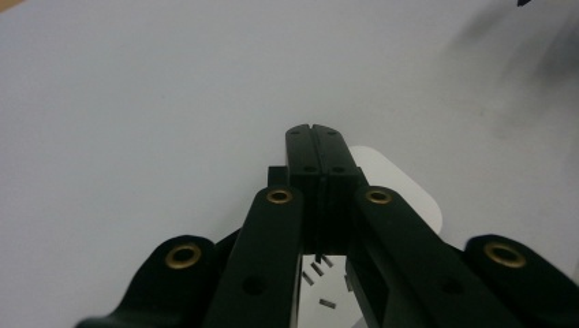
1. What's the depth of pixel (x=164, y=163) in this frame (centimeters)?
20.8 cm
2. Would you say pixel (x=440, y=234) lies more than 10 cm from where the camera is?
Yes
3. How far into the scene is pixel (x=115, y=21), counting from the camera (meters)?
0.292 m
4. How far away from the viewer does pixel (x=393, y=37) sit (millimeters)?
273 mm
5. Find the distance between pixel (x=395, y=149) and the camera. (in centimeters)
21.2 cm
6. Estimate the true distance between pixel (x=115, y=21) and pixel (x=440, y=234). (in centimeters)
34.2 cm
